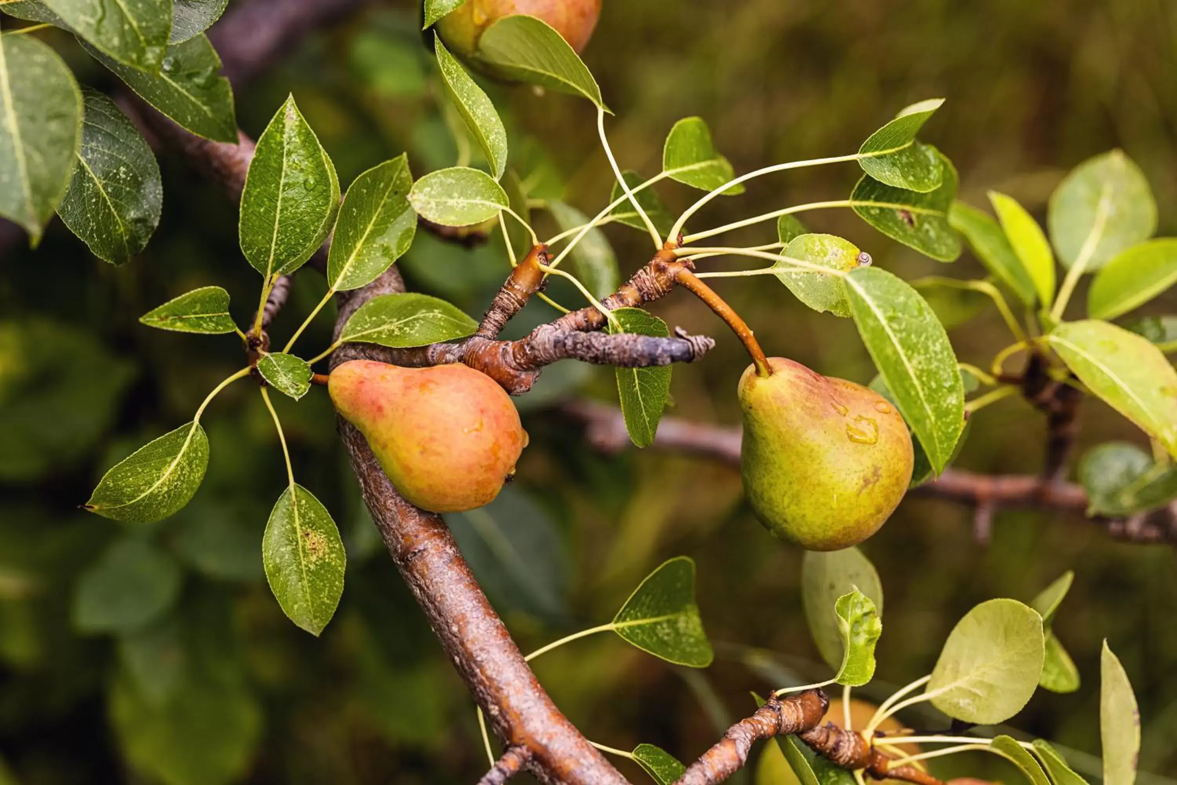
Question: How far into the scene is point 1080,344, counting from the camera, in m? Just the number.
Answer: 0.583

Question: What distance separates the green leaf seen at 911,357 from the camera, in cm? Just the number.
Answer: 47.0

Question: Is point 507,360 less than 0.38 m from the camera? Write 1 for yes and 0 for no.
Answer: 0

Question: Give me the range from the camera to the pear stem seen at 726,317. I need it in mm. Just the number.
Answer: 510

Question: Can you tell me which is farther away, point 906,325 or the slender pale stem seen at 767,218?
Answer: slender pale stem seen at 767,218

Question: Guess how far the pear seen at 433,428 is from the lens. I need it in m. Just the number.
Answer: 0.493

